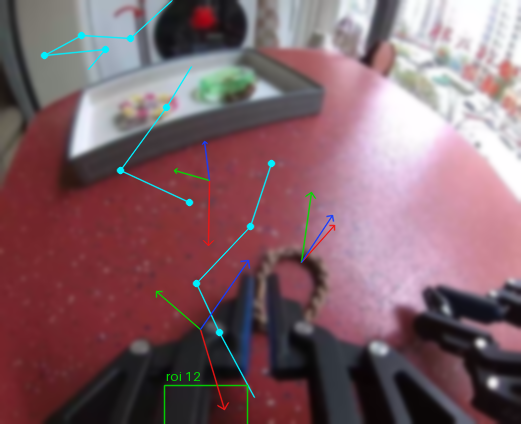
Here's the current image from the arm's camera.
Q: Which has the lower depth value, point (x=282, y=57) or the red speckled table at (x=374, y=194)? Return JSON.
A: {"value": "red speckled table at (x=374, y=194)"}
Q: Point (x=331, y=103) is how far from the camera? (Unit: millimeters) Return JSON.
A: {"value_mm": 316}
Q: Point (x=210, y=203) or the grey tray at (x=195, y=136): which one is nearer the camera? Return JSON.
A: {"value": "point (x=210, y=203)"}
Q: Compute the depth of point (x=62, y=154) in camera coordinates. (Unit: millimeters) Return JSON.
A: {"value_mm": 222}
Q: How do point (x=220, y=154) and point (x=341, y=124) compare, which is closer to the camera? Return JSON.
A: {"value": "point (x=220, y=154)"}
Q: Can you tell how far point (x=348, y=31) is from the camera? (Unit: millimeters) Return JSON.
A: {"value_mm": 742}
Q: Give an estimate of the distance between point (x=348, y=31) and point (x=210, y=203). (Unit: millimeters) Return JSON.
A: {"value_mm": 1011}
